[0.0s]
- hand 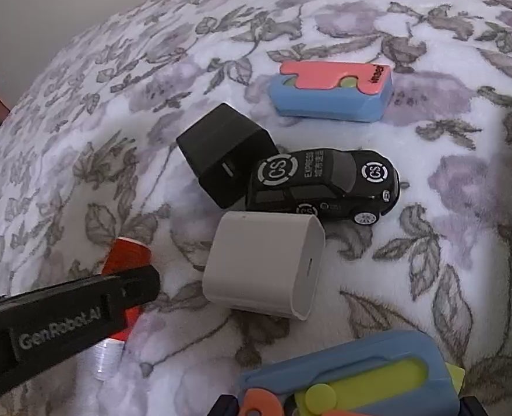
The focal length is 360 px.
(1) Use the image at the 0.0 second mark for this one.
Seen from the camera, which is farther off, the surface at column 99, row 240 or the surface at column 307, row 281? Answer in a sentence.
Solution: I'd go with the surface at column 99, row 240.
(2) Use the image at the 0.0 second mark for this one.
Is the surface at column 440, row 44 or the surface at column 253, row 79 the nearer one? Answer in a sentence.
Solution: It's the surface at column 440, row 44.
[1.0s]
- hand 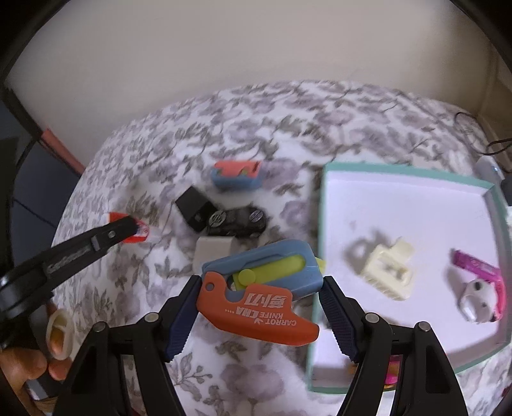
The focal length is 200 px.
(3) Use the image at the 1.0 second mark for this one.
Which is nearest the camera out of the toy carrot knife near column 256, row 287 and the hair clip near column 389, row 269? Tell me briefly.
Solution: Going with the toy carrot knife.
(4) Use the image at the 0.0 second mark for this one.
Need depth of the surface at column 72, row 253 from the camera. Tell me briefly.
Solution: 9.8 inches from the camera.
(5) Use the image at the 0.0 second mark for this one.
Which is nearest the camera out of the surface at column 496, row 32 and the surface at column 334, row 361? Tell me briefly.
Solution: The surface at column 334, row 361, I think.
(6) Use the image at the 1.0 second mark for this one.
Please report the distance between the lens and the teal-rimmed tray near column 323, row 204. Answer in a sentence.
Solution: It's 7.4 inches away.
